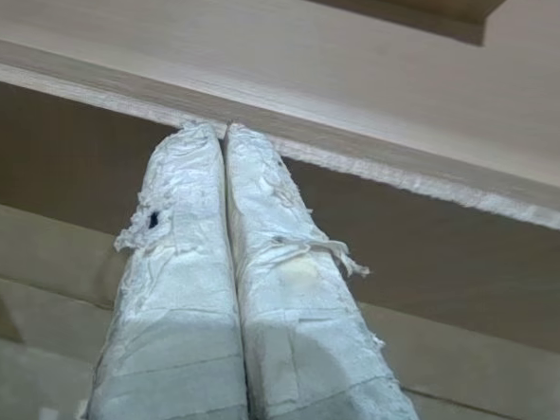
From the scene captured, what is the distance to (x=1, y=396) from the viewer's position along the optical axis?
21.44 inches

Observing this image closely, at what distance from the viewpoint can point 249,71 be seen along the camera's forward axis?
1.308ft

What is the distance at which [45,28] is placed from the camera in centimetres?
37.3

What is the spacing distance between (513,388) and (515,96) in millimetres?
339

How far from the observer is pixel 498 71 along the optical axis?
0.44 meters

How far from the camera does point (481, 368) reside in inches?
25.75

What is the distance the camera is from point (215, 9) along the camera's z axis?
0.40m

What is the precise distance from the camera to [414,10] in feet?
1.42

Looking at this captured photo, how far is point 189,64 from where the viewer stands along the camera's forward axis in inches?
15.38

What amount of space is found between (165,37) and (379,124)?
15.0cm

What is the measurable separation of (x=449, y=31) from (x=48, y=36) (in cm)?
26.8

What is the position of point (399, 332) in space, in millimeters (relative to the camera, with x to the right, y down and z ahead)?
(112, 120, 647)

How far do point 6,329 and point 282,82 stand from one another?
364mm

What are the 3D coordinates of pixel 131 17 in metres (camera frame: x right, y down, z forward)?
(-0.098, -0.127, 0.388)

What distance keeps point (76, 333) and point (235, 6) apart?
0.35m

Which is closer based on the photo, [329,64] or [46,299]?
[329,64]

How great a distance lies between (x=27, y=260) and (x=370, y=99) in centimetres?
36.6

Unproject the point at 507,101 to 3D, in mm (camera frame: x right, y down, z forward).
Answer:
(145, -72, 435)

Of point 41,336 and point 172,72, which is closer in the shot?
point 172,72

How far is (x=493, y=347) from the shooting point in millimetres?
661
